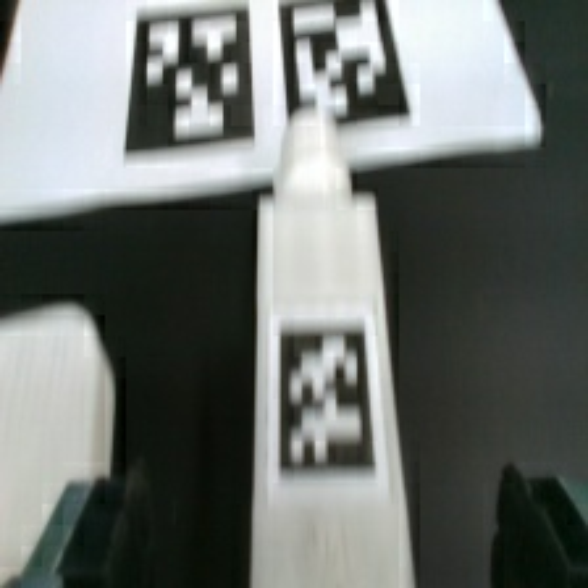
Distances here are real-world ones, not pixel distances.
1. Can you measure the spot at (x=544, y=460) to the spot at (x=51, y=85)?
19.2 cm
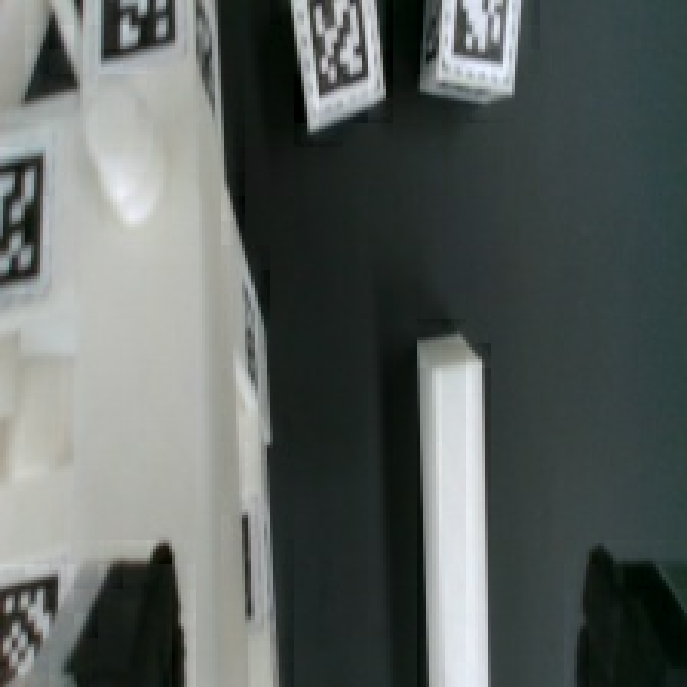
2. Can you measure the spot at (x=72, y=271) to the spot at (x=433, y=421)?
13.5 cm
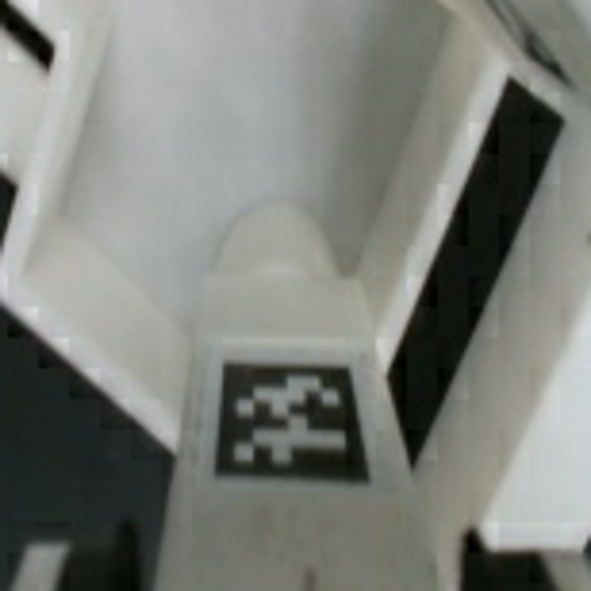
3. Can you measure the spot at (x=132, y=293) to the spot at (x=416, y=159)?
6.7 cm
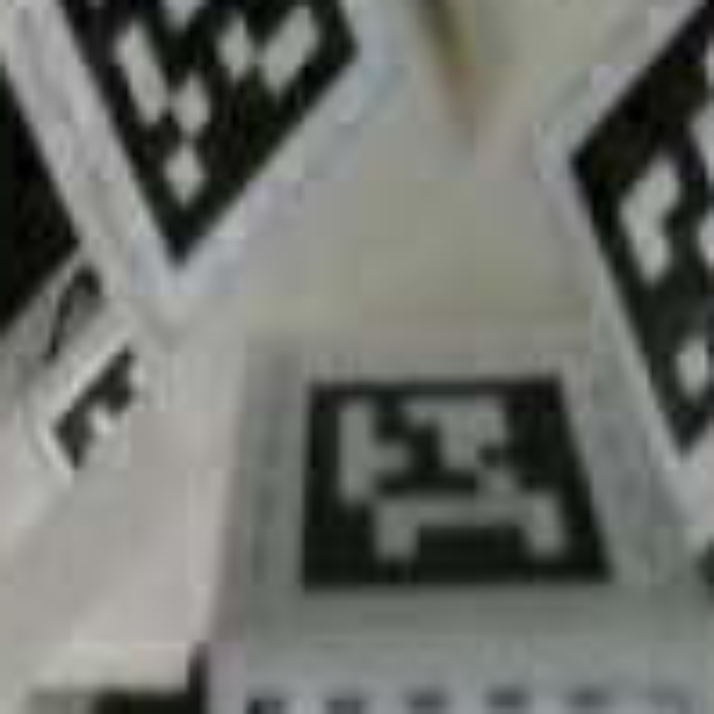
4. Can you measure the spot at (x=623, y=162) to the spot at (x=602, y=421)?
3.0 cm
